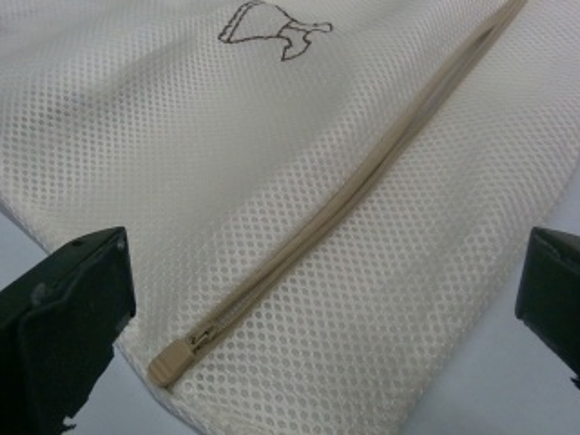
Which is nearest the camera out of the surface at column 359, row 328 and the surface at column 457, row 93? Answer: the surface at column 359, row 328
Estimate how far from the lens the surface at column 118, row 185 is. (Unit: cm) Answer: It's 20.0 cm away.
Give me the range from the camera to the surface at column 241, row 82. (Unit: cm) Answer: Approximately 23.7 cm.
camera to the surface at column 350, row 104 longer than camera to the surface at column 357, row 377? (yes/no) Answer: yes
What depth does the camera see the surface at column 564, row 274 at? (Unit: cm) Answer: Roughly 7.6 cm.
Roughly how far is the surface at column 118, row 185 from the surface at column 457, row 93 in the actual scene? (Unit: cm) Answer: About 18.5 cm.
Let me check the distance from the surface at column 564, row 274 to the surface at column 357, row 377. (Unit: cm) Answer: Around 8.0 cm.
